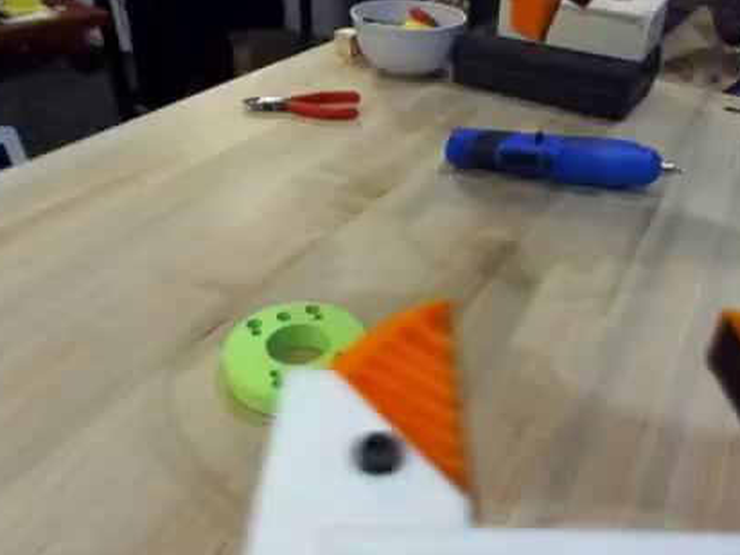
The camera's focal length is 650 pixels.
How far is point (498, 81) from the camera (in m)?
0.826
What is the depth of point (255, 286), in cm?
47.9
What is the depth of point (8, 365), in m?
0.400
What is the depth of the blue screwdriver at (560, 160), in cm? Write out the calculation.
Actual size ≈ 4.3 cm
Edge pixels: (558, 182), (563, 136)
Size in the image = sqrt((563 - 558)^2 + (182 - 136)^2) = 46 px
Depth = focal length * actual size / size in the image = 650 * 4.3 / 46 = 60.8 cm
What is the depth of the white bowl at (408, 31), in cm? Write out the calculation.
Actual size ≈ 12.8 cm
Edge pixels: (356, 37), (457, 37)
Size in the image = 457 - 356 = 101 px
Depth = focal length * actual size / size in the image = 650 * 12.8 / 101 = 82.4 cm
